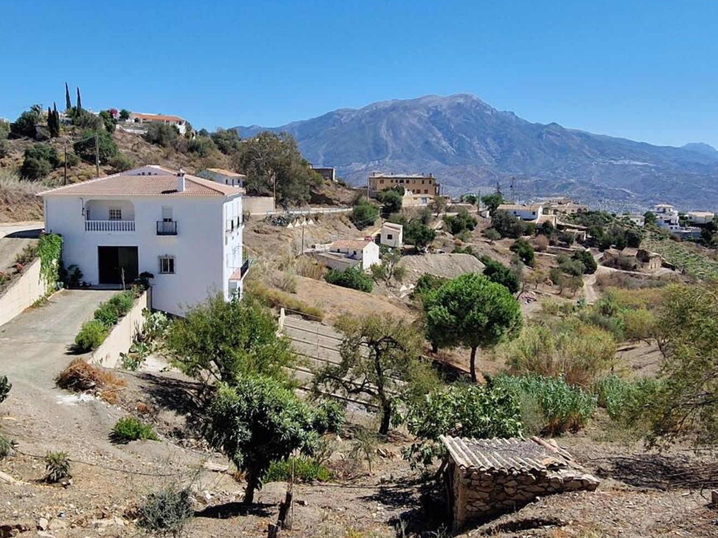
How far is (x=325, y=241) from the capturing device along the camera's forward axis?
210 feet

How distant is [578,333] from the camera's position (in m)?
38.5

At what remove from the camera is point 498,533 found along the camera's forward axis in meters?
8.73

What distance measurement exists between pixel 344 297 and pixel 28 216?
2066cm

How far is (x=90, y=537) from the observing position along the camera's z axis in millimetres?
8495

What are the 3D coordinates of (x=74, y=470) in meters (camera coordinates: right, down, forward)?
(-5.54, 3.91, 11.30)

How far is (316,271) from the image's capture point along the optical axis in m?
49.2

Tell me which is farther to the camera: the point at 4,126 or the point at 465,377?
the point at 4,126

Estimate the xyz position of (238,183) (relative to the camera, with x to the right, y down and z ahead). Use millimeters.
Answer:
(-12189, -8616, 59325)

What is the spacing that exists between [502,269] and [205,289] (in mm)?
40000

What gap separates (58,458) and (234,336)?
7.05m

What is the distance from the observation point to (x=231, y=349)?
17.0 metres

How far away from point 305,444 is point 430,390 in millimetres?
7753

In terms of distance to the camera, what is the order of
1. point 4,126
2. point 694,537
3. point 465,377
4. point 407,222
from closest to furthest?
point 694,537 → point 465,377 → point 4,126 → point 407,222

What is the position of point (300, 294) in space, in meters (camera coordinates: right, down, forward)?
(-3.84, 1.67, 38.92)

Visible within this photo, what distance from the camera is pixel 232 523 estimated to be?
9.69m

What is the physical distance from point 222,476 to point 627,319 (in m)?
37.8

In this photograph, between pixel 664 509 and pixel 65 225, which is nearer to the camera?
pixel 664 509

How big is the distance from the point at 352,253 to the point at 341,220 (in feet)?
62.2

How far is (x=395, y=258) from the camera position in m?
62.4

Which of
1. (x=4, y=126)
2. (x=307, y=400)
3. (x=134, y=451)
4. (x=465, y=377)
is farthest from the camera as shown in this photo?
(x=4, y=126)

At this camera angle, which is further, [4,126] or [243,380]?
[4,126]

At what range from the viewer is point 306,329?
31.5 metres
